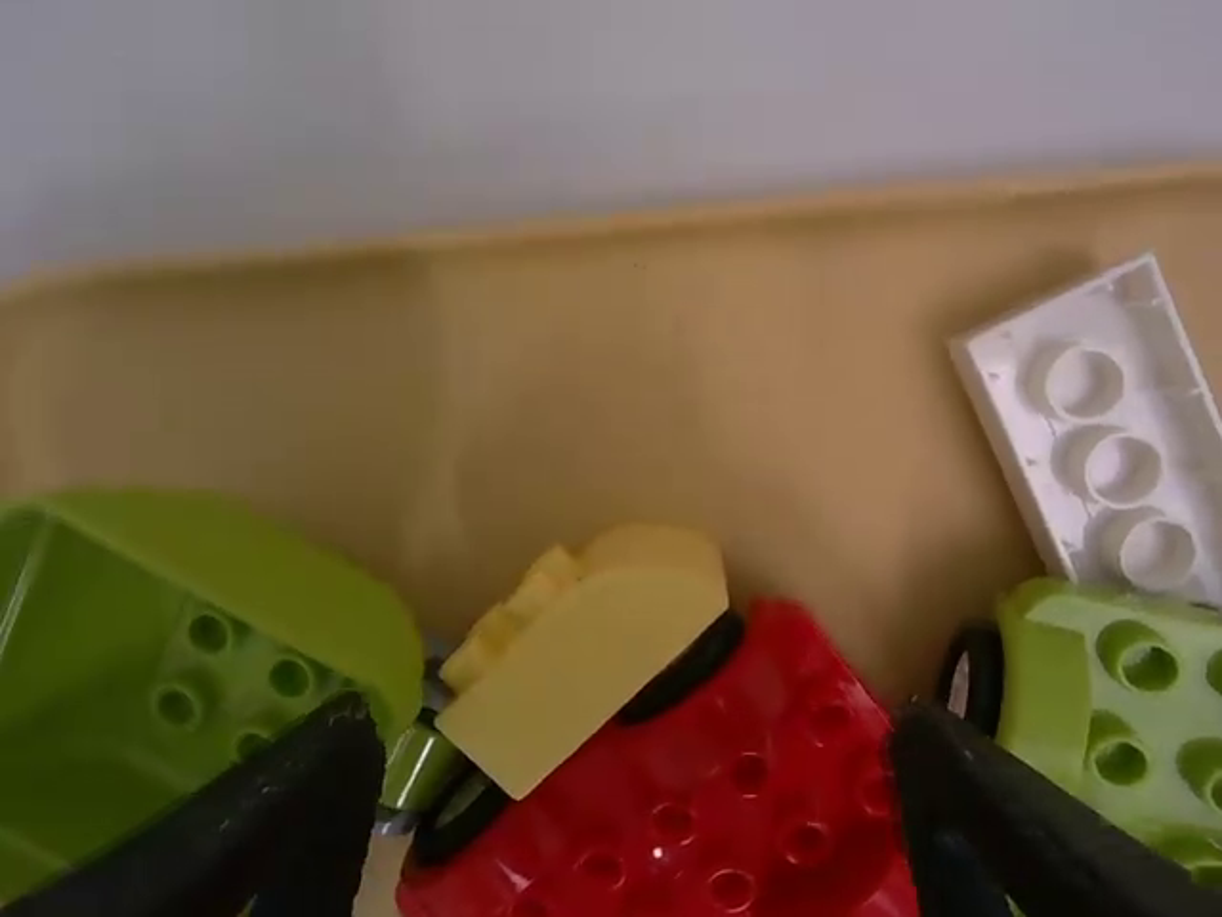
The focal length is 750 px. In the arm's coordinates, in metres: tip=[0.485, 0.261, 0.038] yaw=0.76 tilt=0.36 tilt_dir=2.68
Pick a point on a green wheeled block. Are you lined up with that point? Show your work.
Green wheeled block: at (1127, 709)
Spot straight below the gripper: (649, 668)
Error right in the image ≈ 0.074 m
Error up in the image ≈ -0.006 m
Image right, in the arm's axes = (cos(yaw), sin(yaw)) = (cos(0.76), sin(0.76)) = (0.725, 0.689)
Image up, in the arm's axes = (-sin(yaw), cos(yaw)) = (-0.689, 0.725)
Move = error right × image right + error up × image up = 0.074 × (0.725, 0.689) + (-0.006) × (-0.689, 0.725) = (0.058, 0.047) m
Target = tip + move = (0.485, 0.261) + (0.058, 0.047) = (0.543, 0.308) m
Length of the move = √(0.058² + 0.047²) = 0.075 m
Lined up (within 0.02 m)? 0.075 ≥ 0.02, so no
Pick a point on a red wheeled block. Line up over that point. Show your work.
Red wheeled block: at (716, 812)
Spot straight below the gripper: (649, 668)
Error right in the image ≈ 0.011 m
Error up in the image ≈ -0.026 m
Image right, in the arm's axes = (cos(yaw), sin(yaw)) = (cos(0.76), sin(0.76)) = (0.725, 0.689)
Image up, in the arm's axes = (-sin(yaw), cos(yaw)) = (-0.689, 0.725)
Move = error right × image right + error up × image up = 0.011 × (0.725, 0.689) + (-0.026) × (-0.689, 0.725) = (0.026, -0.011) m
Target = tip + move = (0.485, 0.261) + (0.026, -0.011) = (0.511, 0.250) m
Length of the move = √(0.026² + (-0.011)²) = 0.028 m
Lined up to begin with (within 0.02 m)? 0.028 ≥ 0.02, so no
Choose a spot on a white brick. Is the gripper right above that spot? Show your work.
White brick: at (1108, 430)
Spot straight below the gripper: (649, 668)
Error right in the image ≈ 0.074 m
Error up in the image ≈ 0.037 m
Image right, in the arm's axes = (cos(yaw), sin(yaw)) = (cos(0.76), sin(0.76)) = (0.725, 0.689)
Image up, in the arm's axes = (-sin(yaw), cos(yaw)) = (-0.689, 0.725)
Move = error right × image right + error up × image up = 0.074 × (0.725, 0.689) + 0.037 × (-0.689, 0.725) = (0.028, 0.078) m
Target = tip + move = (0.485, 0.261) + (0.028, 0.078) = (0.513, 0.339) m
Length of the move = √(0.028² + 0.078²) = 0.083 m
Lined up (within 0.02 m)? 0.083 ≥ 0.02, so no
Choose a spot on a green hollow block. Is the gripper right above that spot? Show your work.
Green hollow block: at (231, 652)
Spot straight below the gripper: (649, 668)
Error right in the image ≈ -0.067 m
Error up in the image ≈ 0.003 m
Image right, in the arm's axes = (cos(yaw), sin(yaw)) = (cos(0.76), sin(0.76)) = (0.725, 0.689)
Image up, in the arm's axes = (-sin(yaw), cos(yaw)) = (-0.689, 0.725)
Move = error right × image right + error up × image up = -0.067 × (0.725, 0.689) + 0.003 × (-0.689, 0.725) = (-0.051, -0.044) m
Target = tip + move = (0.485, 0.261) + (-0.051, -0.044) = (0.434, 0.217) m
Length of the move = √((-0.051)² + (-0.044)²) = 0.067 m
Lined up (within 0.02 m)? 0.067 ≥ 0.02, so no
